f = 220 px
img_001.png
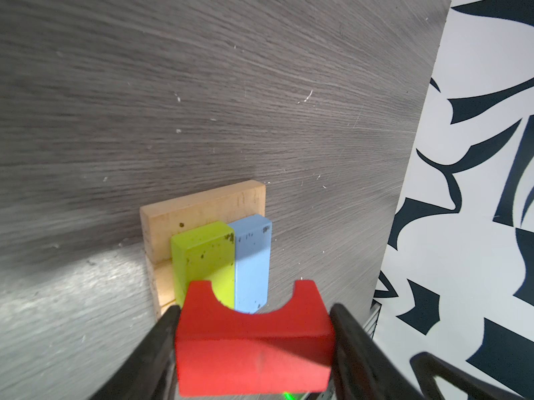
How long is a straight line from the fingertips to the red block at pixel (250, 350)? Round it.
The gap is 2 cm.
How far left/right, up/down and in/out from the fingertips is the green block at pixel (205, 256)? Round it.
Roughly 2 cm left, 1 cm up and 2 cm forward.
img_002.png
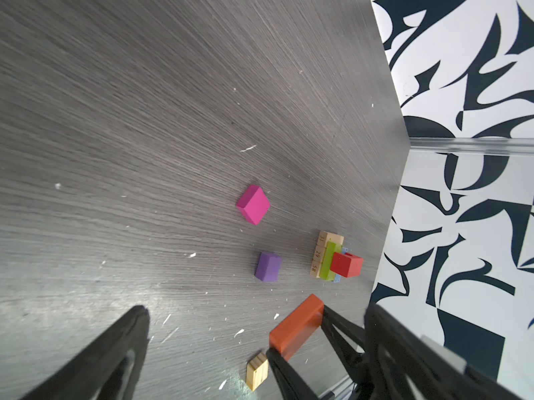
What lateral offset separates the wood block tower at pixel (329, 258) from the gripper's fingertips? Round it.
From here, 13 cm right.
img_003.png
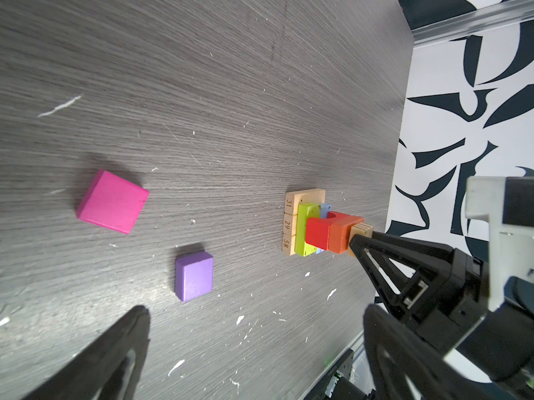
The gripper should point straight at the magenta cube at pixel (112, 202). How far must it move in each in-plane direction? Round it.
Shift it 9 cm left and 2 cm up.
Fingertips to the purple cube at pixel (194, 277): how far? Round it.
Approximately 10 cm.
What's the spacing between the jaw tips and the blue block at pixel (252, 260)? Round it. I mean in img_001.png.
Something like 4 cm.
